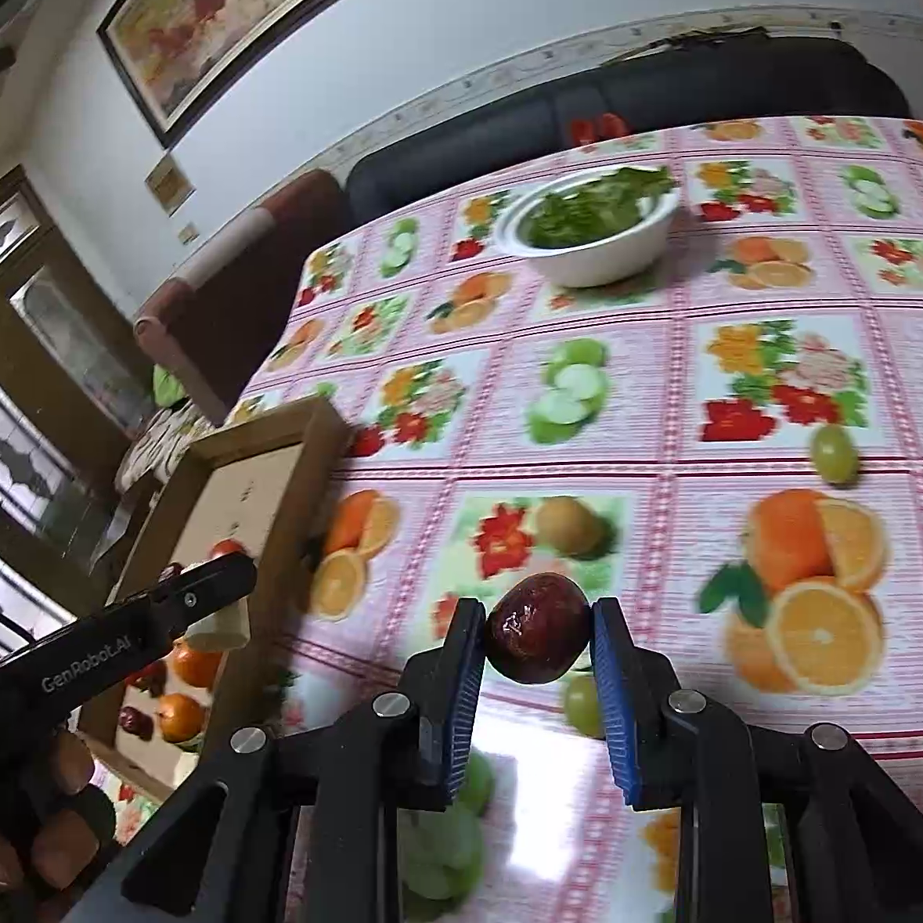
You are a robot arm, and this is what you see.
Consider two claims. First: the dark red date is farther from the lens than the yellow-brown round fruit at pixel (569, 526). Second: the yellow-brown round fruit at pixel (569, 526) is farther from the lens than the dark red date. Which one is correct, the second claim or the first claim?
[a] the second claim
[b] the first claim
a

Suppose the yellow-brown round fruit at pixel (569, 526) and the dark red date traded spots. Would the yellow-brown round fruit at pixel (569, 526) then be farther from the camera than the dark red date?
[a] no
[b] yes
a

